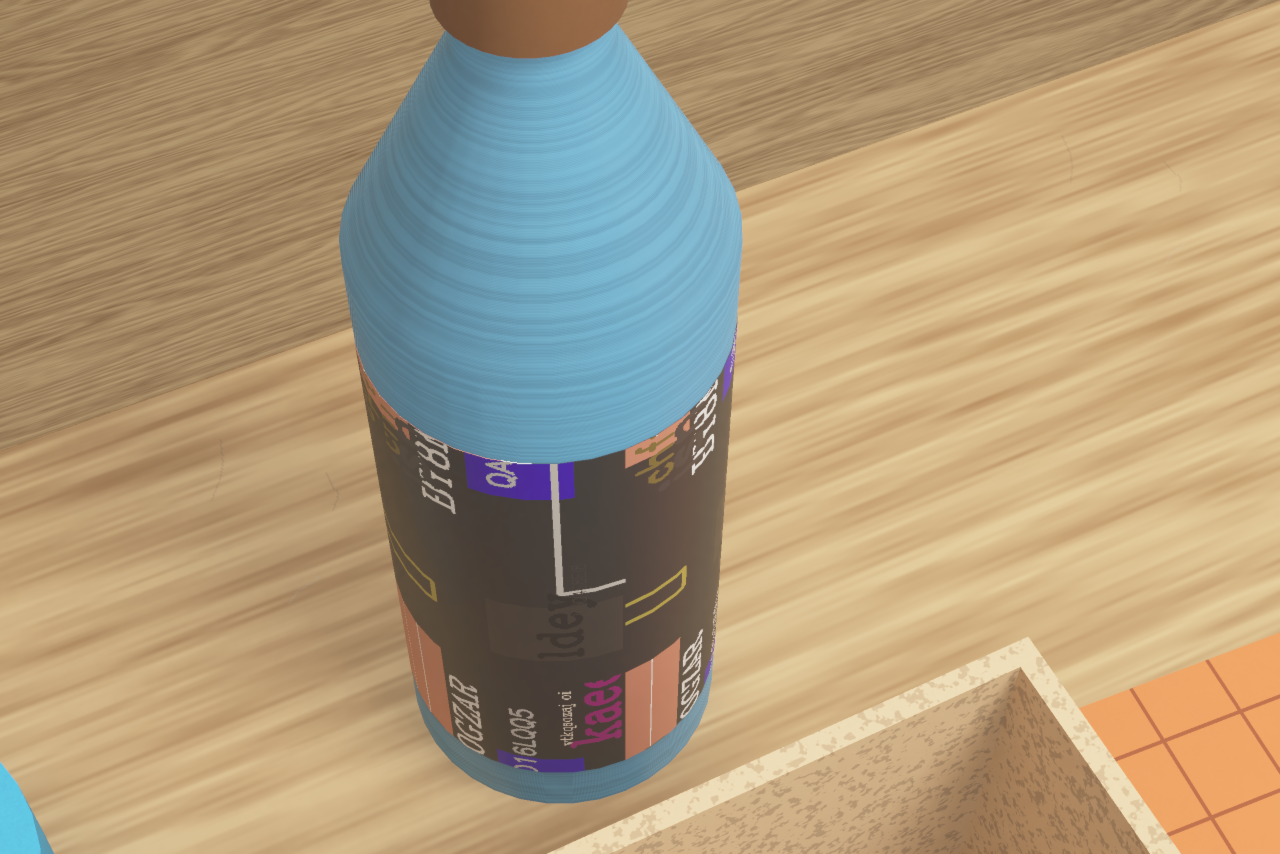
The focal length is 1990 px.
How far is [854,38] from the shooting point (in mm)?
1838

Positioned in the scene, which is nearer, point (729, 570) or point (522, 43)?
point (522, 43)

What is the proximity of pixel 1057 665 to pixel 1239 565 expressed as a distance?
2.14 inches

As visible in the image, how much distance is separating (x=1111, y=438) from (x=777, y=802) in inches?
8.39

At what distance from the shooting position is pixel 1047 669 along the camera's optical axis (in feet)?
1.053

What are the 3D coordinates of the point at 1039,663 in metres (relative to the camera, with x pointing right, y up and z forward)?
(0.064, -0.038, 0.322)

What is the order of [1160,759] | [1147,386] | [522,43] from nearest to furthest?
[522,43] < [1160,759] < [1147,386]

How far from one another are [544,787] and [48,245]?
135.7cm

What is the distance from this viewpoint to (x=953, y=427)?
50.0 centimetres

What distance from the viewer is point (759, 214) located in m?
0.543

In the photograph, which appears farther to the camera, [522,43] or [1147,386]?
[1147,386]

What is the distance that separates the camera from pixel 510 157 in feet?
0.987

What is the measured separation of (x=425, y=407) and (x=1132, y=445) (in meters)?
0.229

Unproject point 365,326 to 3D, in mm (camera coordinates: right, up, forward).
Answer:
(-46, 17, 331)

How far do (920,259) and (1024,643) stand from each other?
0.225 meters

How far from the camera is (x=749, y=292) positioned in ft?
1.727

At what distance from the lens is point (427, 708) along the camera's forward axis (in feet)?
1.434

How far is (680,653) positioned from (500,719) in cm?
4.0

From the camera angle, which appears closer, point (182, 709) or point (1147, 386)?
point (182, 709)

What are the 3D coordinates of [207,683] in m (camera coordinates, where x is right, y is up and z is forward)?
(-0.099, -0.059, 0.456)

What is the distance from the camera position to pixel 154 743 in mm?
446

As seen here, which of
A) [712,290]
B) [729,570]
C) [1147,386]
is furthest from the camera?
[1147,386]

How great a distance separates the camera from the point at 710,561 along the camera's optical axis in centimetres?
39.6
